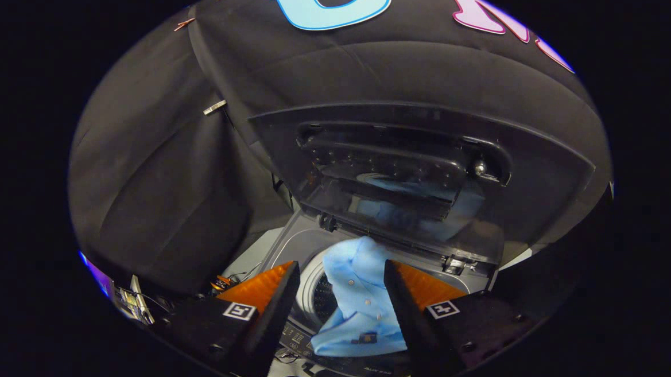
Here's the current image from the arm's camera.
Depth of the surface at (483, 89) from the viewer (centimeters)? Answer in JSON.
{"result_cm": 25.2}
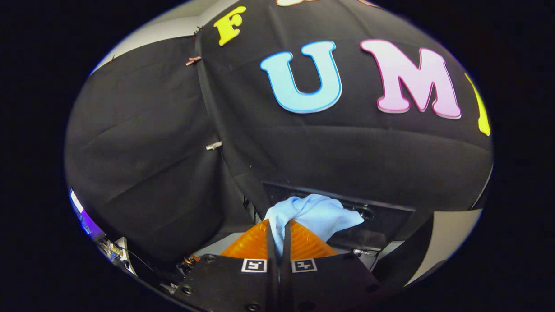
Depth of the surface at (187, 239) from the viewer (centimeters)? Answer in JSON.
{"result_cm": 93.0}
